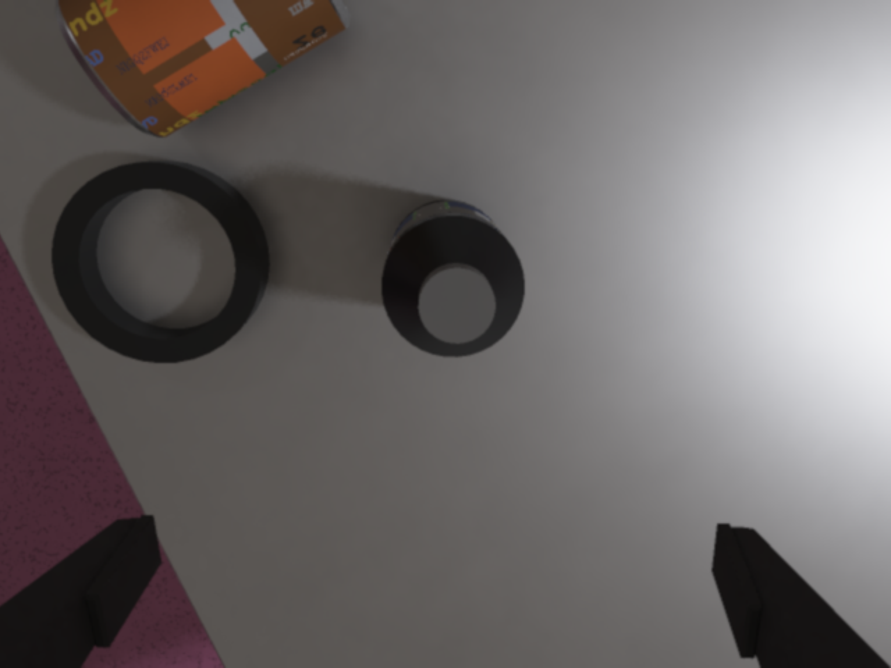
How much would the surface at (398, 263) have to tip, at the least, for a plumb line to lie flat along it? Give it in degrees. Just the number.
34
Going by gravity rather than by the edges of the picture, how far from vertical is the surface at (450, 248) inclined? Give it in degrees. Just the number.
34
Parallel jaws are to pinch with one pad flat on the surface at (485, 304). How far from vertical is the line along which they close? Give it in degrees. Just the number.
0
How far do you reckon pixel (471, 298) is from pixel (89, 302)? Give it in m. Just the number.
0.219
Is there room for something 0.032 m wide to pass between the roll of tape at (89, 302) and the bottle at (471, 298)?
Yes
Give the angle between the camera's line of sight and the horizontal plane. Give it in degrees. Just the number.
77
